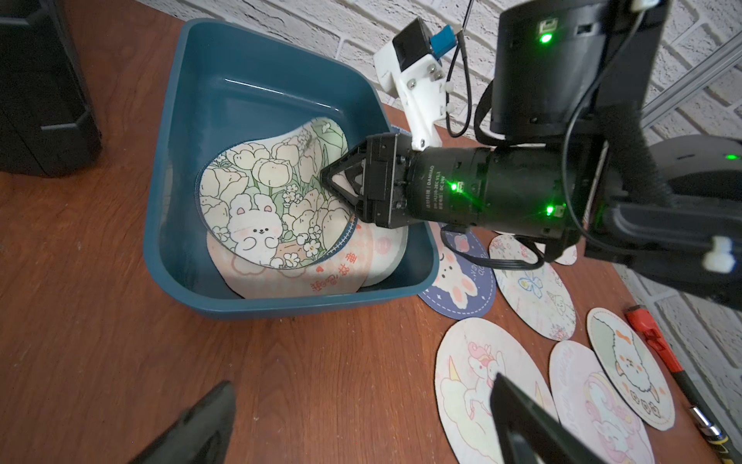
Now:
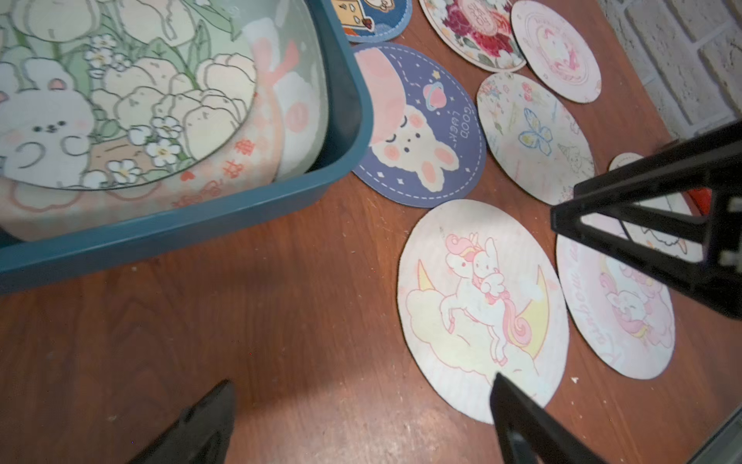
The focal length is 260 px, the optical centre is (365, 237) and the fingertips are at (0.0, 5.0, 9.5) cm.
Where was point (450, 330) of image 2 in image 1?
[471, 416]
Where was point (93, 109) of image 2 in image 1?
[282, 224]
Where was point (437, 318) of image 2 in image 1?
[462, 404]
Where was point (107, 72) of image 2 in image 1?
[291, 204]
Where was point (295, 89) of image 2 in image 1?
[384, 229]
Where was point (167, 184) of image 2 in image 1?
[309, 271]
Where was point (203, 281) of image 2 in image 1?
[317, 338]
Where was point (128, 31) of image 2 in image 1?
[302, 179]
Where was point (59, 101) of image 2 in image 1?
[267, 217]
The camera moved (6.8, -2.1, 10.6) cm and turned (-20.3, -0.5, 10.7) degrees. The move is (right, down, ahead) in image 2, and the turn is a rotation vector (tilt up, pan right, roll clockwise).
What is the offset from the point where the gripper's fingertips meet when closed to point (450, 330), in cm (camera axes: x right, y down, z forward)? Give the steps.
Same point in image 1: (471, 416)
Lens distortion: small, but non-square pixels can throw off triangulation
Estimated depth ≈ 20.7 cm
Right of the camera ≈ 6.8 cm
Down from the camera ≈ 6.9 cm
Offset = (right, down, depth) - fingertips = (6.8, 6.9, 20.7) - (0.0, 5.0, 9.5) = (6.8, 1.9, 11.2) cm
Between the fingers? no
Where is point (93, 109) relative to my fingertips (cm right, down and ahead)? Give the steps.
Same point in image 1: (282, 224)
Lens distortion: small
Without the rotation = (282, 224) rotated by (20.3, 0.5, -10.7) degrees = (268, 144)
Disparity in x = 268 - 93 = 175 px
Pixels from centre = 268 - 365 = -97 px
Depth = (focal length * move right - pixels from centre * move ahead) / disparity = (260 * 6.8 - (-97) * 10.6) / 175 = (1768 - (-1028.2)) / 175 = 2796.2 / 175 = 16.0 cm
Right of the camera ≈ -16.8 cm
Down from the camera ≈ -7.5 cm
Offset = (right, down, depth) - fingertips = (-16.8, -7.5, 16.0) - (0.0, 5.0, 9.5) = (-16.8, -12.5, 6.5) cm
Between the fingers? no
